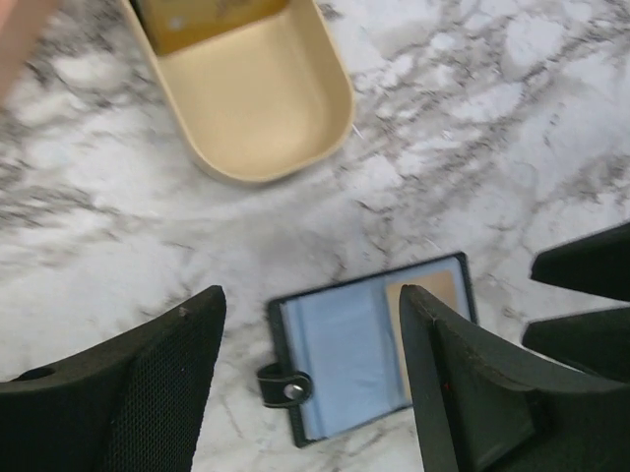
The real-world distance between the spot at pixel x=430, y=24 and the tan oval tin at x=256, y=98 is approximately 6 inches.
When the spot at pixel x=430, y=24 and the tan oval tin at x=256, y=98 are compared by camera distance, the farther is the spot at pixel x=430, y=24.
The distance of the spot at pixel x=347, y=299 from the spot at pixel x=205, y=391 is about 7 inches.
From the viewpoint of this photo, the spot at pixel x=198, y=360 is 5 inches away.
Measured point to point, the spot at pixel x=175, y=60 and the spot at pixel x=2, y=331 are 7 inches apart.
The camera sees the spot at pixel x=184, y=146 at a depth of 10 inches.
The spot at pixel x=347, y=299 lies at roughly 11 inches from the camera.
